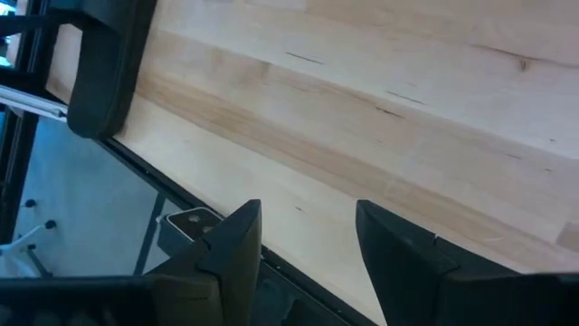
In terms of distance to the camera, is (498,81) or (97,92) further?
(97,92)

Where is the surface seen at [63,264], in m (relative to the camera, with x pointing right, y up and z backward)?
(-1.574, -0.715, -2.037)

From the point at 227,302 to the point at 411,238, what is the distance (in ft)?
0.15

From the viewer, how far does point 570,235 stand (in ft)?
0.52

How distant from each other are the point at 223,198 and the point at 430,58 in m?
0.20

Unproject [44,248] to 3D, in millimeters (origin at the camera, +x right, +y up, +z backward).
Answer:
(-1821, -640, -2173)

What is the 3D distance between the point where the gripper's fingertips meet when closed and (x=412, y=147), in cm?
11.4

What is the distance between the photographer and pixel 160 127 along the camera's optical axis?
0.32 m

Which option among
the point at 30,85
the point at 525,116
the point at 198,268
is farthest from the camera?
the point at 30,85

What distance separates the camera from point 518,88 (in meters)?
0.17

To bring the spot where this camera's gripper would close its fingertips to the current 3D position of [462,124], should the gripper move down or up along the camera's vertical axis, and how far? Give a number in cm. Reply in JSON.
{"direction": "up", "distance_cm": 4.2}

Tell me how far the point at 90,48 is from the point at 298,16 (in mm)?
260

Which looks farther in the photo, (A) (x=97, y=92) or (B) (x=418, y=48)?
(A) (x=97, y=92)

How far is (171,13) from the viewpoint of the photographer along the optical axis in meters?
0.32

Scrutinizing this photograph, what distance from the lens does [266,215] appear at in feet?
0.82

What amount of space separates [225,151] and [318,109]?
99mm

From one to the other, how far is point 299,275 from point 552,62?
0.21 metres

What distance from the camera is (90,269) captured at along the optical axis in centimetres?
185.5

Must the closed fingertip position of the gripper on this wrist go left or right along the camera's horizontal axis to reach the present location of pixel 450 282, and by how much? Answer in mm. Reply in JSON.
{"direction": "right", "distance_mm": 20}

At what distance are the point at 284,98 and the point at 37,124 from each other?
46.3 centimetres

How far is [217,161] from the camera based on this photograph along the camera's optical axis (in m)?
0.28

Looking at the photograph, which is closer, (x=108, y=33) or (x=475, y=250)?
(x=475, y=250)

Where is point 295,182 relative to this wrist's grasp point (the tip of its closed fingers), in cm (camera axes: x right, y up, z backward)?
(-0.5, 0.3, -12.7)

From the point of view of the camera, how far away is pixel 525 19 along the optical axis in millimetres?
166

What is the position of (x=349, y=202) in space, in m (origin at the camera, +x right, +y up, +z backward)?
(0.045, -0.029, -0.214)

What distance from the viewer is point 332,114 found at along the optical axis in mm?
222

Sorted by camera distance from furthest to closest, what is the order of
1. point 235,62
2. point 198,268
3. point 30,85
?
point 30,85, point 235,62, point 198,268
